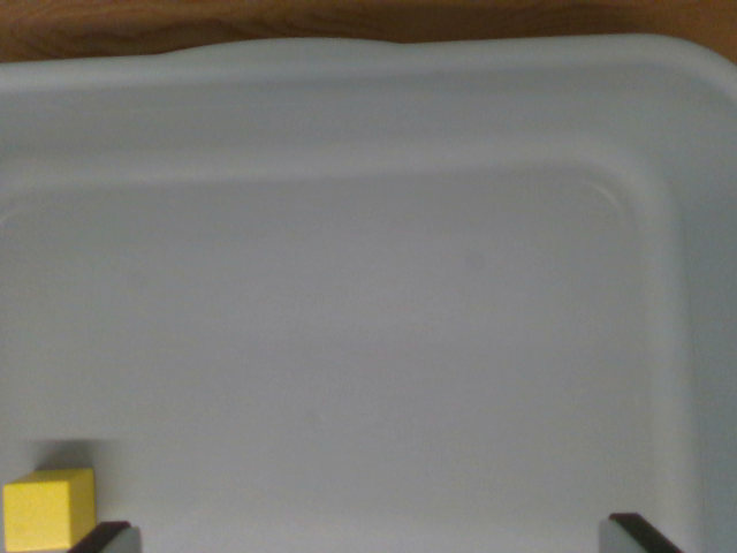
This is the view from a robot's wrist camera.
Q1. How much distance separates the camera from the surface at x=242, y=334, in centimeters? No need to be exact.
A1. 51 cm

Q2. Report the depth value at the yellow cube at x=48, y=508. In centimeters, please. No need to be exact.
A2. 46 cm

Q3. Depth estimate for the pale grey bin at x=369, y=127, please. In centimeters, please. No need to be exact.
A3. 50 cm

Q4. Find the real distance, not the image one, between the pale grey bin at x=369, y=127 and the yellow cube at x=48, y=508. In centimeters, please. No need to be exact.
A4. 33 cm

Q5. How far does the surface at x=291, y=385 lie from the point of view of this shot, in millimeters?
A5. 510 mm

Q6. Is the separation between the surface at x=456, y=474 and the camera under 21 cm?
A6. nope

